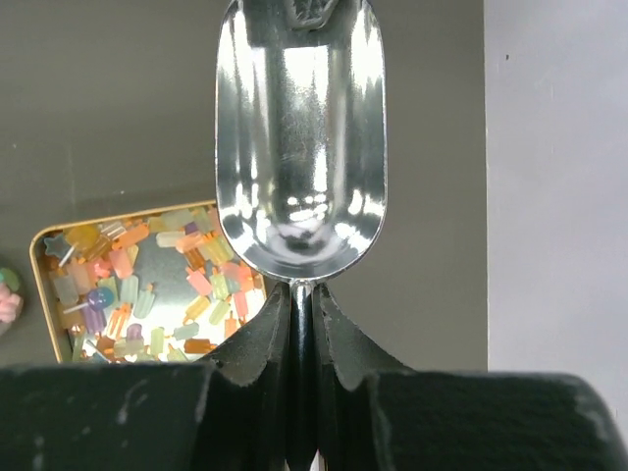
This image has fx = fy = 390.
The range from the camera to the spot at (42, 344) is 353 mm.
The range from the camera to the spot at (454, 298) is 549 mm.
The range from the camera to the spot at (223, 197) is 125 mm.
The range from the camera to the spot at (68, 25) is 343 mm.
The range from the camera to the spot at (297, 108) is 125 mm.
The range from the camera to the spot at (173, 88) is 381 mm.
The picture puts the spot at (603, 172) at a depth of 417 mm.
